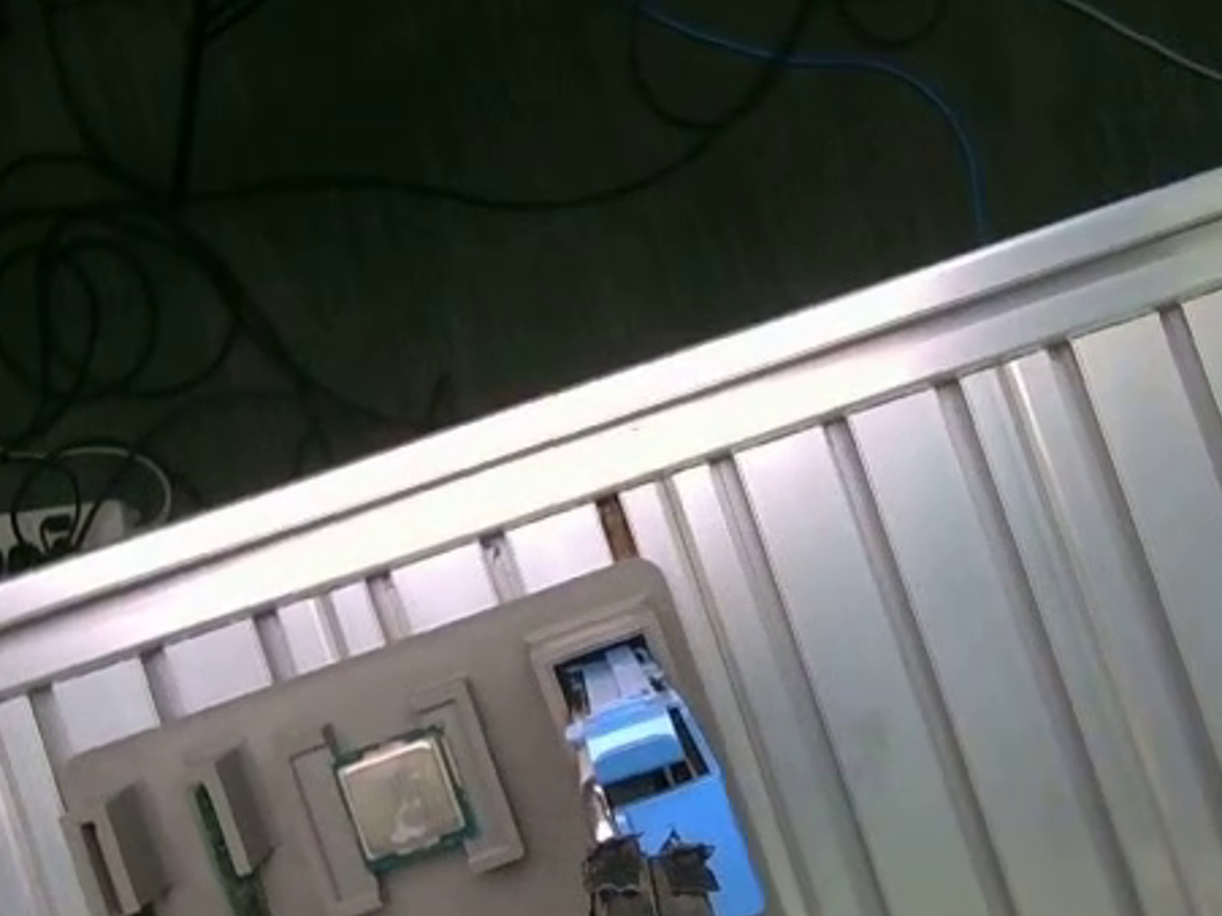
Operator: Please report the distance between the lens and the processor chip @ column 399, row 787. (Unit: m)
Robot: Its depth is about 0.328 m.
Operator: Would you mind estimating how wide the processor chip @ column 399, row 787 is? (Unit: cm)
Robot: Somewhere near 3.3 cm.
